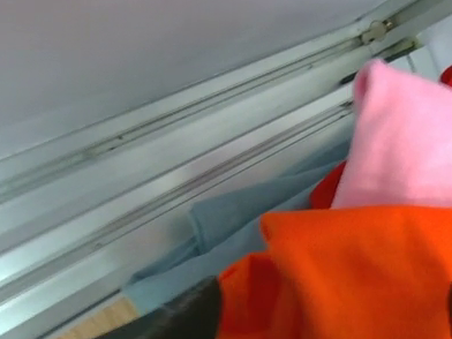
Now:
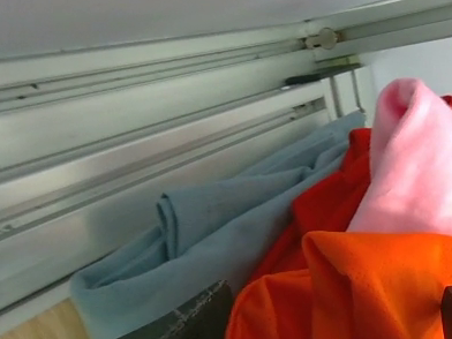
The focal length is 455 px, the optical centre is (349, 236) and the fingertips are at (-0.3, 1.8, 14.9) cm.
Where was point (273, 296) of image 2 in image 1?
[250, 274]
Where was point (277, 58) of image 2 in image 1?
[332, 62]
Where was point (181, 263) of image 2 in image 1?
[201, 259]
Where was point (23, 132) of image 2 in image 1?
[112, 172]
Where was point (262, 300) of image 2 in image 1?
[240, 278]
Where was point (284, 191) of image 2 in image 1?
[309, 186]
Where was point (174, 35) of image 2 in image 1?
[223, 70]
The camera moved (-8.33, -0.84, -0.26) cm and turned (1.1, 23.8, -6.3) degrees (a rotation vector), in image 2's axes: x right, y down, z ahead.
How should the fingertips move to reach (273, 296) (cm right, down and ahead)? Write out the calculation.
In image 1: (250, 274)
Lens distortion: small
Without the rotation = (250, 274) rotated by (-1.1, -23.8, 6.3) degrees = (12, 266)
Shift in x = 12 − 273 = -261 px
Pixels from centre = 12 − 349 = -337 px
Depth = (focal length × move right − pixels from centre × move ahead) ÷ shift = (455 × (-8.33) − (-337) × (-0.26)) ÷ (-261) = (-3790.15 − 87.62) ÷ (-261) = -3877.77 ÷ (-261) = 14.9 cm
Right of the camera = (x − centre x) × depth ÷ focal length = (273 − 349) × 14.9 ÷ 455 = -2.5 cm
Down from the camera = (y − centre y) × depth ÷ focal length = (296 − 236) × 14.9 ÷ 455 = 2.0 cm
Offset = (right, down, depth) − fingertips = (-2.5, 2.0, 14.9) − (-0.3, 1.8, 14.9) = (-2.2, 0.2, 0.0) cm
Between the fingers? maybe
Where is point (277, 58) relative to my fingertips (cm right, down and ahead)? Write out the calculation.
In image 1: (332, 62)
Lens distortion: small
Without the rotation = (332, 62) rotated by (-1.1, -23.8, 6.3) degrees = (151, 43)
Shift in x = 151 − 277 = -126 px
Pixels from centre = 151 − 349 = -198 px
Depth = (focal length × move right − pixels from centre × move ahead) ÷ shift = (455 × (-8.33) − (-198) × (-0.26)) ÷ (-126) = (-3790.15 − 51.48) ÷ (-126) = -3841.63 ÷ (-126) = 30.5 cm
Right of the camera ≈ -4.9 cm
Down from the camera ≈ -12.1 cm
Offset = (right, down, depth) − fingertips = (-4.9, -12.1, 30.5) − (-0.3, 1.8, 14.9) = (-4.6, -13.9, 15.6) cm
Between the fingers? no
